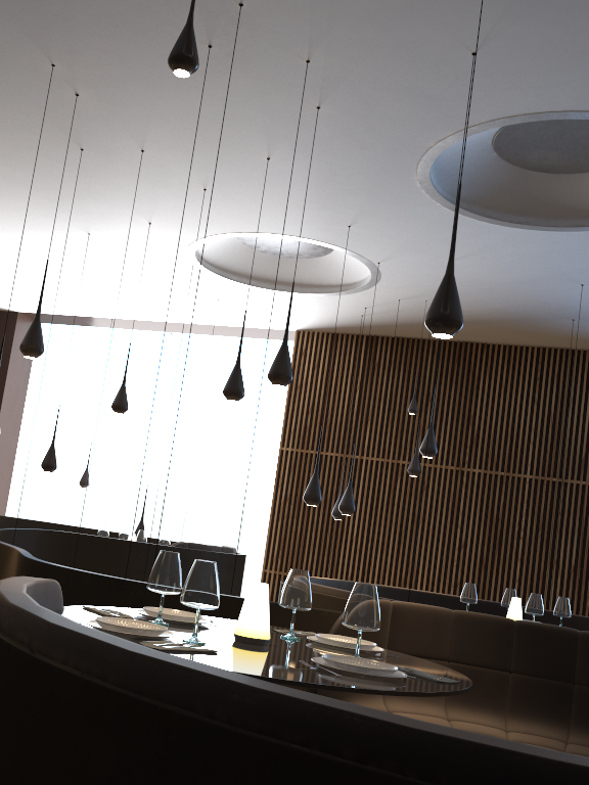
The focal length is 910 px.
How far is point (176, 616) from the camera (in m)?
3.930
